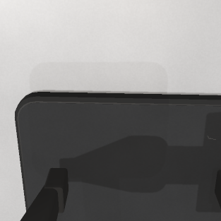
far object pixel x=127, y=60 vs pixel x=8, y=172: Pixel x=8, y=172
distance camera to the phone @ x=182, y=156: 15.8 cm
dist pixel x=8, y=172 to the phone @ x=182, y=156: 8.2 cm
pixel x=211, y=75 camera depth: 15.0 cm
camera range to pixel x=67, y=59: 15.0 cm
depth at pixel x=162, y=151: 15.7 cm
